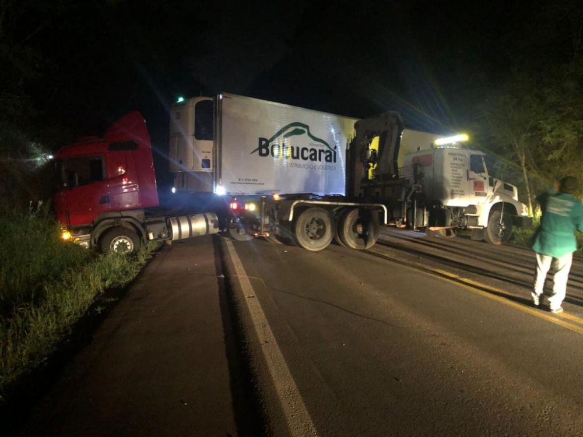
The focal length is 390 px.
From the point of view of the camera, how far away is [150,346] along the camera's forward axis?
4.00 metres

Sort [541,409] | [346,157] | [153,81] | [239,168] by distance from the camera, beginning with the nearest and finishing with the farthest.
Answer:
[541,409], [239,168], [346,157], [153,81]

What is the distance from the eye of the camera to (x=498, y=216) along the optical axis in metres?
11.7

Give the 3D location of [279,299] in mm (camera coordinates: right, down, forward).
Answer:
(-169, 1140, 5555)

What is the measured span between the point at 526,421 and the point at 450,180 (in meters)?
9.06

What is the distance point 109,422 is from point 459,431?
8.01 feet

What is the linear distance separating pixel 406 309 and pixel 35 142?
11.5 meters

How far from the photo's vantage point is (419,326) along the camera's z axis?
15.1 feet

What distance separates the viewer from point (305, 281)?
6.58 m

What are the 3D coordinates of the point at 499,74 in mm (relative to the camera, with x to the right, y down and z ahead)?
(7608, -5260, 14398)

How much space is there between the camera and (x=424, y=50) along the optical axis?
23.1 metres

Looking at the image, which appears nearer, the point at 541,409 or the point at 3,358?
the point at 541,409

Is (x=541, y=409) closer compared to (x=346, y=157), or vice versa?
(x=541, y=409)

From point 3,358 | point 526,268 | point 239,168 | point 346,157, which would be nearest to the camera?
point 3,358

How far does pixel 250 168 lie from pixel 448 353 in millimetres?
7168

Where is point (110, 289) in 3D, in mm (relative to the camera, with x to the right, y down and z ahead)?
(-2867, 1122, 6230)

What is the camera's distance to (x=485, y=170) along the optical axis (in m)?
11.7

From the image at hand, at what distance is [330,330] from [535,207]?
43.8 ft

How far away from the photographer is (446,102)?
859 inches

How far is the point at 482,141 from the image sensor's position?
580 inches

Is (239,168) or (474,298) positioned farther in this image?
(239,168)

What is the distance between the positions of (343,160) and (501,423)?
985 cm

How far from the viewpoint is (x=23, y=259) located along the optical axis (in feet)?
21.9
